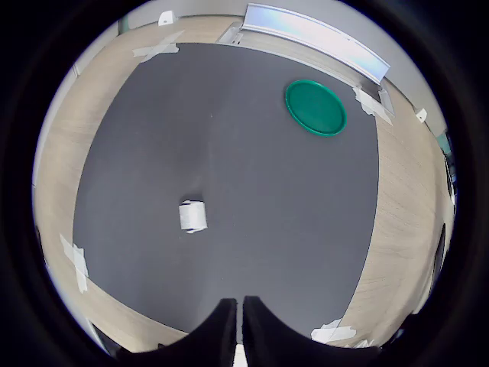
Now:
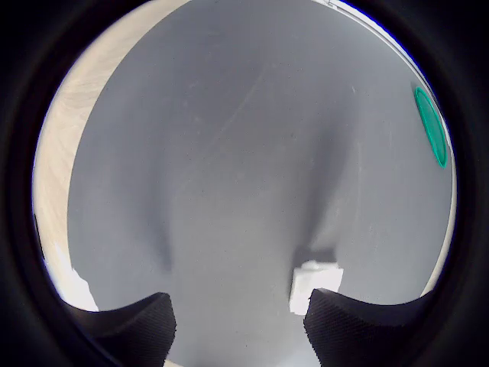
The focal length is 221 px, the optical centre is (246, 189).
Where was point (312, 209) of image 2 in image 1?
[184, 178]
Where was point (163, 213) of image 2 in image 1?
[126, 189]
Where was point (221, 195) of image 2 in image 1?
[148, 177]
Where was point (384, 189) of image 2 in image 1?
[230, 163]
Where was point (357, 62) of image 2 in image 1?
[220, 94]
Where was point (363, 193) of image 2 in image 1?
[213, 166]
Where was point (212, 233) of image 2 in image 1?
[145, 194]
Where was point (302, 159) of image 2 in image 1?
[178, 156]
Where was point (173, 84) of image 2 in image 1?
[129, 132]
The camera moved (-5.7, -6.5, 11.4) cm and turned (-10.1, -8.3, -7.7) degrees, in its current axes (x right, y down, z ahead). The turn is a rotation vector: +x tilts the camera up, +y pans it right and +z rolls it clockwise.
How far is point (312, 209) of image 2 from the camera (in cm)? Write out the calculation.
Match in image 1: (184, 178)
Lens distortion: small
Without the rotation = (184, 178) rotated by (10.1, 8.3, 7.7) degrees = (221, 133)
Disparity in x = 221 - 312 = -91 px
Pixels from centre = 221 - 246 = -25 px
Depth = (focal length * move right - pixels from centre * move ahead) / disparity = (221 * (-5.7) - (-25) * 11.4) / (-91) = (-1259.7 - (-285)) / (-91) = -974.7 / (-91) = 10.7 cm
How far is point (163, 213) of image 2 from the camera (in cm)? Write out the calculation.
Match in image 1: (126, 189)
Lens distortion: too large to triangulate
Estimated depth: about 9.9 cm
